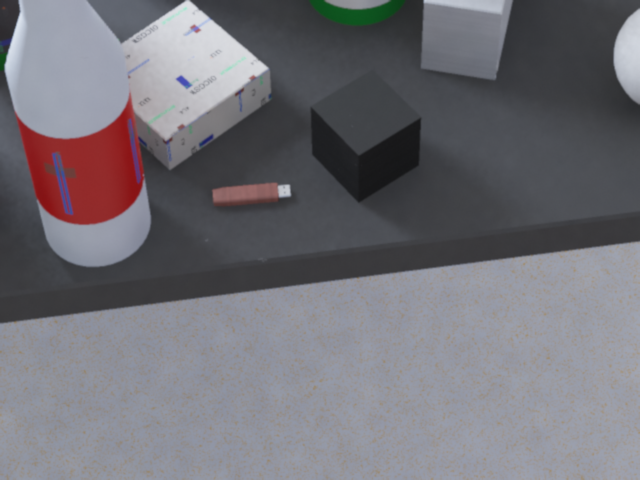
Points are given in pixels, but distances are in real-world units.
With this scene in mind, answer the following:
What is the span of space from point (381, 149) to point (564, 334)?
0.95 meters

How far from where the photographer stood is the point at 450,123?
1.04 metres

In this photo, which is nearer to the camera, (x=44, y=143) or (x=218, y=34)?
(x=44, y=143)

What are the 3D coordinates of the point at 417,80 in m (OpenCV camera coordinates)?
(0.058, -0.096, 1.063)

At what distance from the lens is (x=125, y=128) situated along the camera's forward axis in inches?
36.06

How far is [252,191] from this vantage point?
101.0 cm

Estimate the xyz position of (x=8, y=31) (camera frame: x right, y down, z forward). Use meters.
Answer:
(-0.184, -0.123, 1.047)

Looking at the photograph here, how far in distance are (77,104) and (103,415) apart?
100.9 centimetres

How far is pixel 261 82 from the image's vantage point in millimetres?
1036

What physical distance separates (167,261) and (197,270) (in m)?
0.02

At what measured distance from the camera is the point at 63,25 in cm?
84.8

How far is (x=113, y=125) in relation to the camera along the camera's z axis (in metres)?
0.90

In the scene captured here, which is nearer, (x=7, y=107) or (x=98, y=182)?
(x=98, y=182)

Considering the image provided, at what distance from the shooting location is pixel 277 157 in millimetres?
1031

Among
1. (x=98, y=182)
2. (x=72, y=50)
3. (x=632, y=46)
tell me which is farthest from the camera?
(x=632, y=46)

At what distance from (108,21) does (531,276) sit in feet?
3.07

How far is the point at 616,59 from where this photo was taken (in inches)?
40.27
